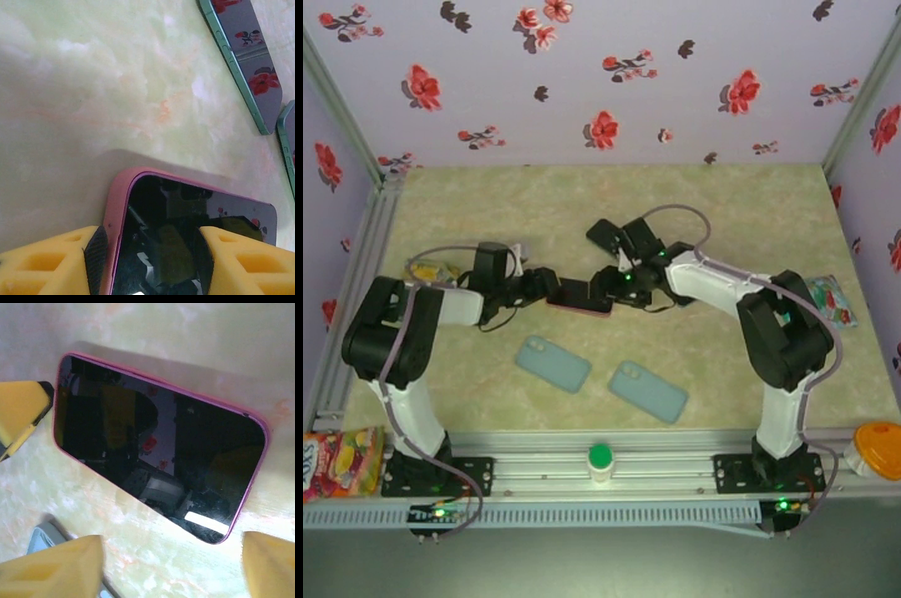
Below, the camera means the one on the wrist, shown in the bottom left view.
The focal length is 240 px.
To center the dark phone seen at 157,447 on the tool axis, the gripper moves 0.8 centimetres left and 1.4 centimetres up.
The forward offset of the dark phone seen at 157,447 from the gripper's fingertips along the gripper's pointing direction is 6.0 centimetres.
